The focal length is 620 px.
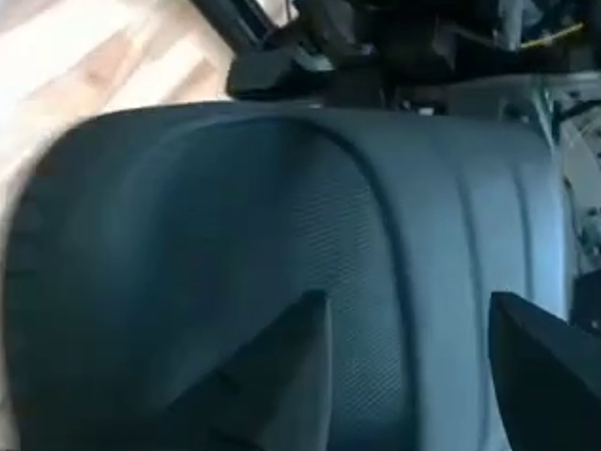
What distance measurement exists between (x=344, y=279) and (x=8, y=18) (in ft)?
1.590

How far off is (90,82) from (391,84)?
379mm

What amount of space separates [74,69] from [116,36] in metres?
0.064

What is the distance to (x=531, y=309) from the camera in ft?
0.309

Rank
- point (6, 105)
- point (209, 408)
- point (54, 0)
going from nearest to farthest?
point (209, 408) < point (6, 105) < point (54, 0)

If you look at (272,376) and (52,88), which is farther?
(52,88)

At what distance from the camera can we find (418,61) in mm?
227

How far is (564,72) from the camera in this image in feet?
0.673

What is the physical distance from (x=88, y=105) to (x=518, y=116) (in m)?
0.415

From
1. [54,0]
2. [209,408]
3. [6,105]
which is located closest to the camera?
[209,408]

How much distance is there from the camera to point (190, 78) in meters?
0.634

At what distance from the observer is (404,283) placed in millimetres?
123

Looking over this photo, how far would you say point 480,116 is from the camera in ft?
0.695

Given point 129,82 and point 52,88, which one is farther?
point 129,82

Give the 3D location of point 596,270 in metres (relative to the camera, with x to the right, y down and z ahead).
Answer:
(1.903, 0.288, 3.797)

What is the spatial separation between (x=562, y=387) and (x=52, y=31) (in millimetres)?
546

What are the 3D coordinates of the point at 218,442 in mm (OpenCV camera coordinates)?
(-7, 20, 60)

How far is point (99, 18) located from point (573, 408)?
1.915ft

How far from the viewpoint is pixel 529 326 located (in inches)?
3.46

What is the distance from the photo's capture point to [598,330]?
3.466 meters

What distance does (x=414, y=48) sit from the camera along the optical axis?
0.225 m

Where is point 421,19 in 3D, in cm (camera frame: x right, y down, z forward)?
(4.5, -7.6, 22.4)
